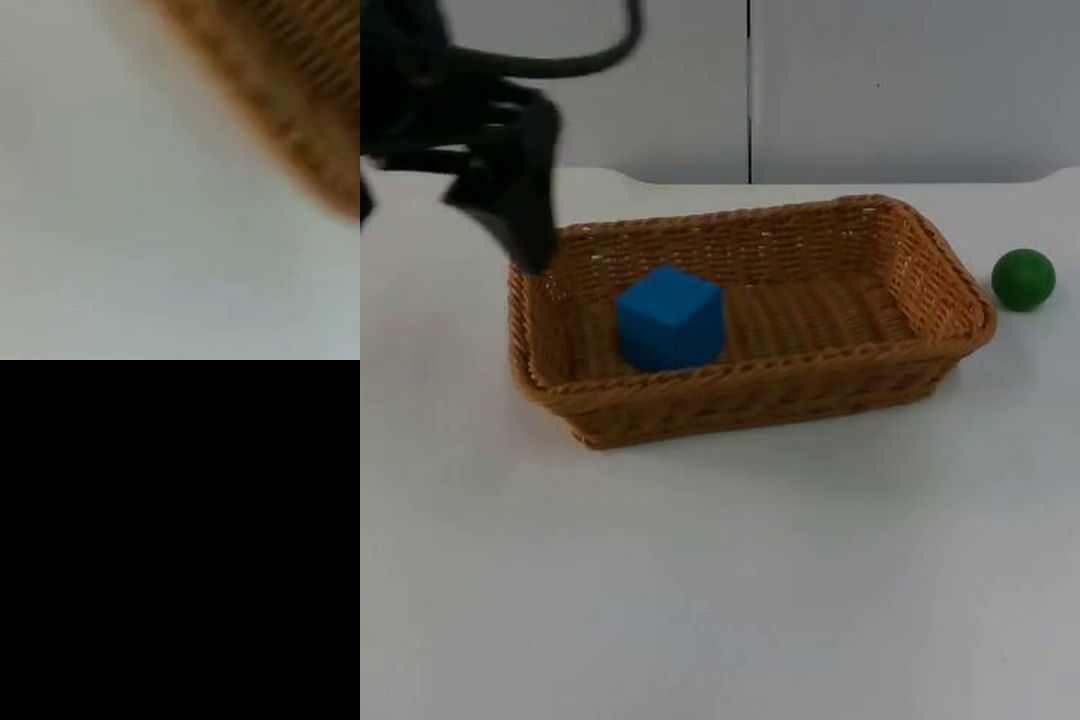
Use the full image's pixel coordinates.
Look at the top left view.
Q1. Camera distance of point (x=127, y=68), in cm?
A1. 30.8 centimetres

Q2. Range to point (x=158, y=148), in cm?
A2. 30.7 centimetres

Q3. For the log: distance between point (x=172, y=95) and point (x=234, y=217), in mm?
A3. 52 millimetres

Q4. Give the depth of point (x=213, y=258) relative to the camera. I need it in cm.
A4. 30.5 centimetres

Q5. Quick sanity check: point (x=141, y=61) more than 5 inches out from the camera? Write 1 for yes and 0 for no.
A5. 1

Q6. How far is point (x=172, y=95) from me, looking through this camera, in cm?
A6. 30.7 centimetres

